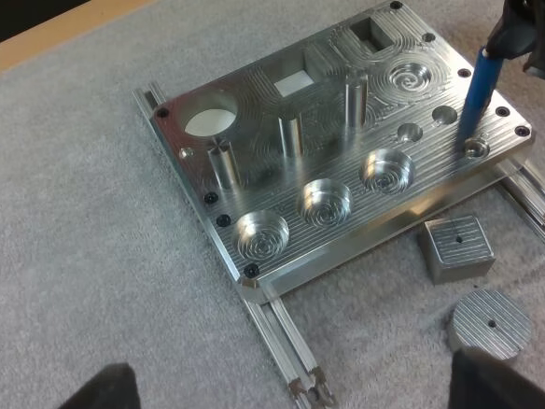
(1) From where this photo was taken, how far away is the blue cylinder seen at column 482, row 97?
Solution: 42.4 cm
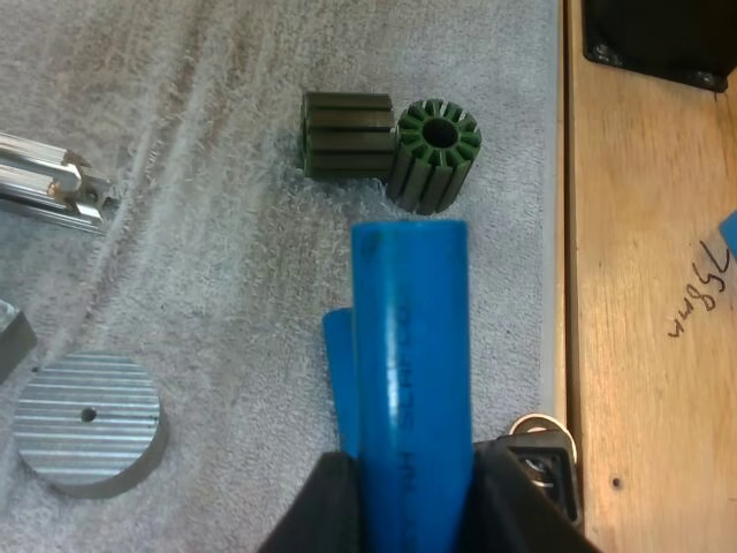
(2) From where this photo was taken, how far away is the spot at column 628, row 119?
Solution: 40.9 cm
